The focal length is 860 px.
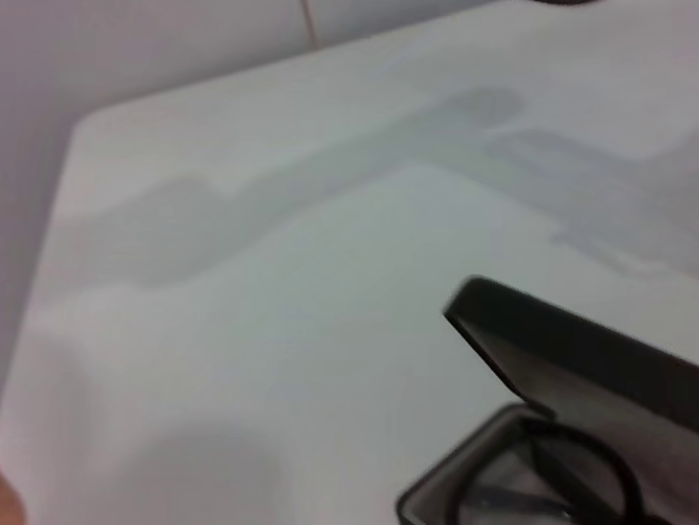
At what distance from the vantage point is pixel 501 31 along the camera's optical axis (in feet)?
1.99

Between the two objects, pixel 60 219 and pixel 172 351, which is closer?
pixel 172 351

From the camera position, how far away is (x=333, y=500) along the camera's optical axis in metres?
0.29

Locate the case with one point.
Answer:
[623,375]

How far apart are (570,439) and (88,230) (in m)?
0.30

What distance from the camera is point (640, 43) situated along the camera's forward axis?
0.55 metres

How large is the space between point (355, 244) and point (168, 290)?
0.09m

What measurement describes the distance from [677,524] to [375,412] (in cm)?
11.4

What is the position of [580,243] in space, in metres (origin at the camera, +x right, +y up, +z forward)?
(0.105, 0.009, 0.387)

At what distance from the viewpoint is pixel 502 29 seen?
611 mm

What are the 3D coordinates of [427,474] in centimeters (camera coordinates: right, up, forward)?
(2.7, -7.3, 29.4)

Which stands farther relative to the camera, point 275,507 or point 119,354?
point 119,354

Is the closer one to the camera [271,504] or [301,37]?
[271,504]

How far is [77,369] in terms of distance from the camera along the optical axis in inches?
15.06

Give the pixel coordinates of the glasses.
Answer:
(553, 508)

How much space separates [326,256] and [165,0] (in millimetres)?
303

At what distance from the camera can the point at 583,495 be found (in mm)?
271

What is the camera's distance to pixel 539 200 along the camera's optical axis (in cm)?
42.2

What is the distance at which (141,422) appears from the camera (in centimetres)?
34.7
